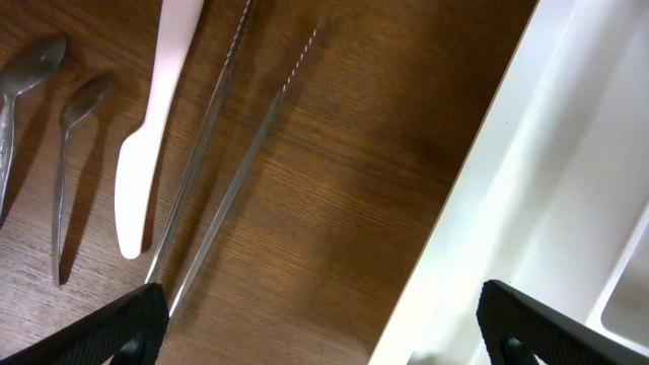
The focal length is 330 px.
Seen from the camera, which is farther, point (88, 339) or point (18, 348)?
point (18, 348)

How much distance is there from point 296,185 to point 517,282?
151 mm

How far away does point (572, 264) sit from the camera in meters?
0.176

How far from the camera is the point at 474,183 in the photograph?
0.497 feet

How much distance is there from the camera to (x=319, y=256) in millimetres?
205

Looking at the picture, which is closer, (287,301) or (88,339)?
(88,339)

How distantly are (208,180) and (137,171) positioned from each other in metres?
0.042

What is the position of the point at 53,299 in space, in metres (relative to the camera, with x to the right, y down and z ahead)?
(-0.171, 0.073, 0.204)

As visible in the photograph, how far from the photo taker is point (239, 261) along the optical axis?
204 mm

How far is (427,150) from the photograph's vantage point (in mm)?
201

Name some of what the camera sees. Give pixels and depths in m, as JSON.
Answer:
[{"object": "white plastic knife", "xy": [152, 132], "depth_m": 0.195}]

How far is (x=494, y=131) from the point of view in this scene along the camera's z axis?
15.0 centimetres

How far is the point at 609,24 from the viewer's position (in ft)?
0.642

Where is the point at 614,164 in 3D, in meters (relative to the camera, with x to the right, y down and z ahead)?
(0.155, -0.010, 0.175)

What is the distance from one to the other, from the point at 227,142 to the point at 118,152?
0.067 m

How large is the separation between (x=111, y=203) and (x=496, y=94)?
0.727 ft

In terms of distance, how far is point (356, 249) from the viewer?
0.672 ft
